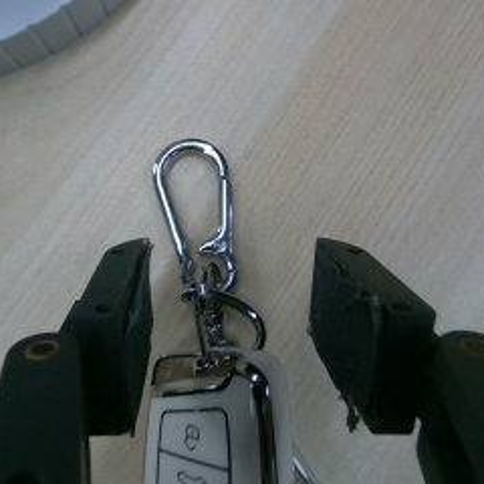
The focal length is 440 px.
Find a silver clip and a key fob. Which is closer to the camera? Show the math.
Silver clip: at (216, 247), depth ≈ 12.6 cm
Key fob: at (220, 440), depth ≈ 10.0 cm
Depths: 10.0 < 12.6
Closer to the camera: key fob
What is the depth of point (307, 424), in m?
0.127
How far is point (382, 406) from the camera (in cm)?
7.3
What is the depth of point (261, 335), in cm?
12.8
